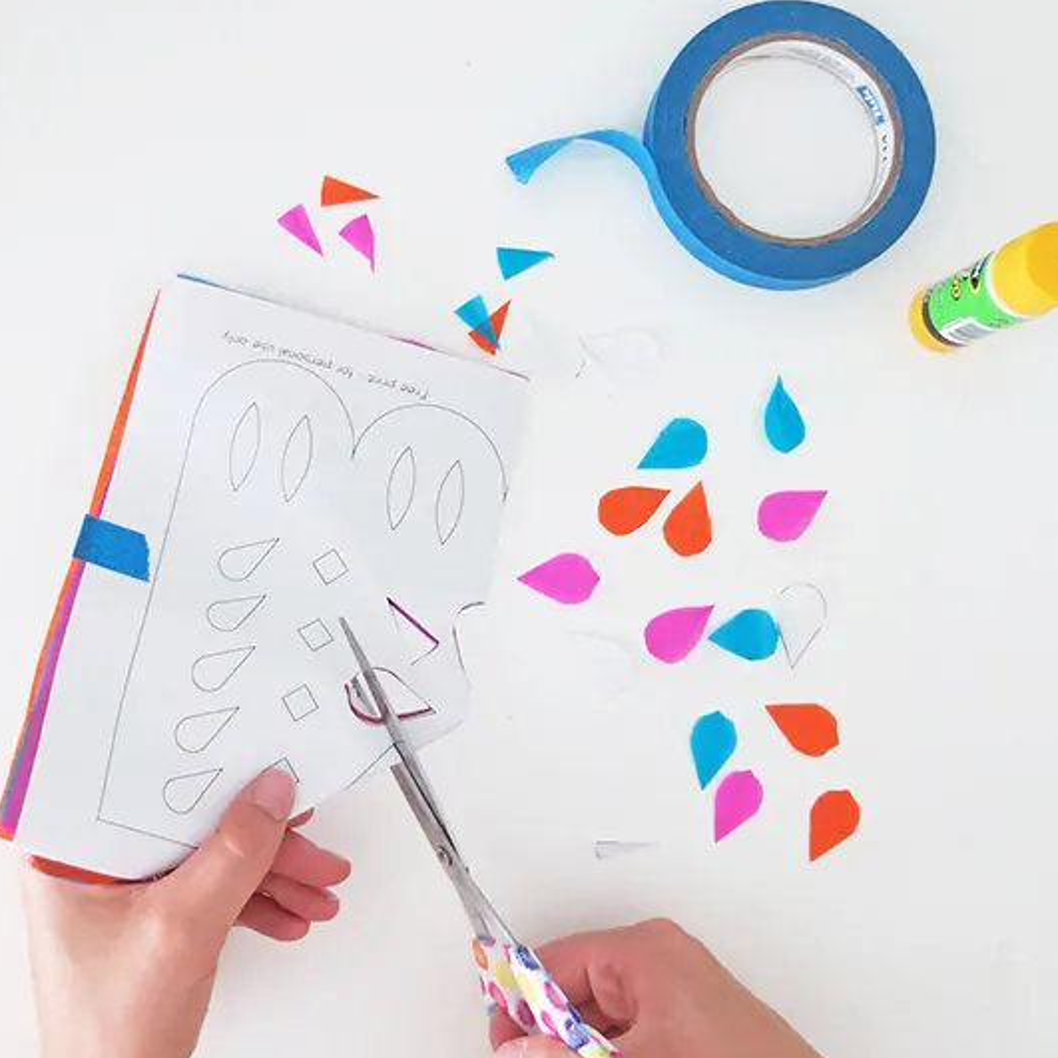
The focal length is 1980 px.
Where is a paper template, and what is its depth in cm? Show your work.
Position in the image: (265, 572)
Edge pixels: (80, 865), (409, 345)
Size in the image = sqrt((409 - 80)**2 + (865 - 345)**2) = 615 px
Actual size ~ 22.3 cm
Depth = focal length * actual size / size in the image = 1980 * 22.3 / 615 = 71.8 cm
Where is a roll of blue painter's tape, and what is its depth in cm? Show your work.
Position in the image: (700, 200)
Edge pixels: (517, 176), (931, 124)
Size in the image = sqrt((931 - 517)**2 + (176 - 124)**2) = 417 px
Actual size ~ 15.6 cm
Depth = focal length * actual size / size in the image = 1980 * 15.6 / 417 = 74.1 cm
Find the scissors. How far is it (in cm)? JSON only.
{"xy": [499, 941], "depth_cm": 67.9}
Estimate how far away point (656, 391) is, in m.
0.747
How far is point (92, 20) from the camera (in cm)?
73.8
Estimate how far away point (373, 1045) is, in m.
0.725
